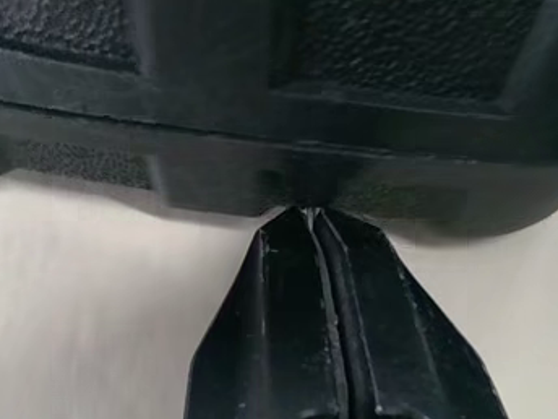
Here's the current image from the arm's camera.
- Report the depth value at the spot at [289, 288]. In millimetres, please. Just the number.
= 70
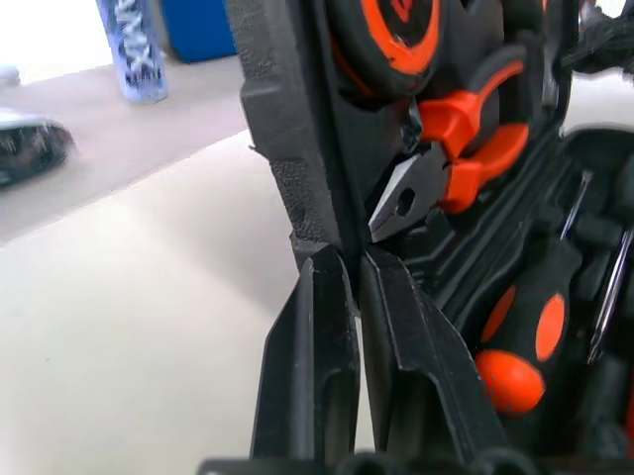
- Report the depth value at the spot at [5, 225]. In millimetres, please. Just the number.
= 220
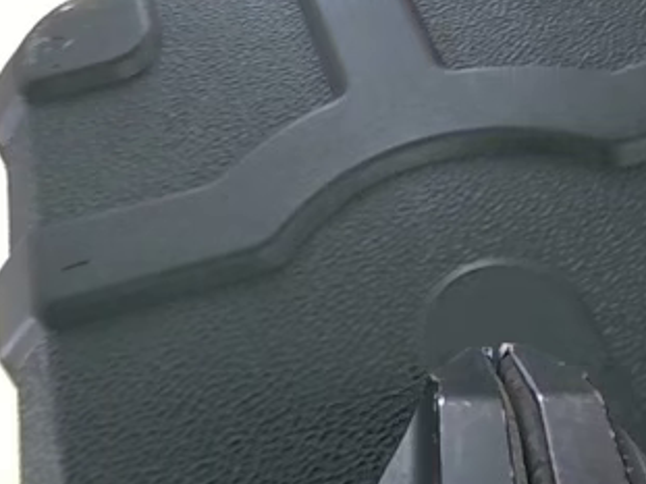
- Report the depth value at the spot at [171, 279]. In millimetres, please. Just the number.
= 115
